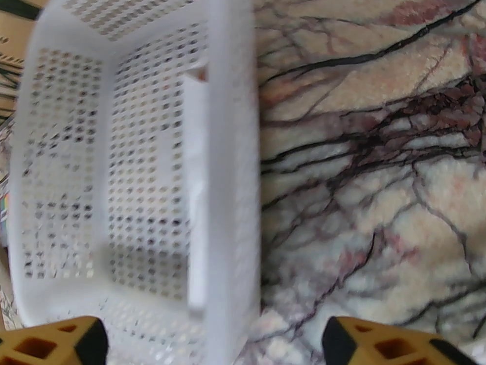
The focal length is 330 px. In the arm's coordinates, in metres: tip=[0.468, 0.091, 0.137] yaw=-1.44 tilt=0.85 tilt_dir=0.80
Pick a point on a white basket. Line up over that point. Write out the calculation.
White basket: pixel (108, 153)
Where the gripper would land: (339, 248)
Gap right in the picture ≈ -0.241 m
Gap up in the picture ≈ 0.083 m
Picture right, in the arm's axes = (cos(yaw), sin(yaw)) = (cos(-1.44), sin(-1.44)) = (0.130, -0.991)
Picture up, in the arm's axes = (-sin(yaw), cos(yaw)) = (0.991, 0.130)
Move = gap right · picture right + gap up · picture up = -0.241 · (0.130, -0.991) + 0.083 · (0.991, 0.130) = (0.051, 0.250) m
Target = tip + move = (0.468, 0.091) + (0.051, 0.250) = (0.519, 0.341) m
Distance to move = √(0.051² + 0.250²) = 0.255 m
Lined up before the move (within 0.02 m)? 0.255 ≥ 0.02, so no
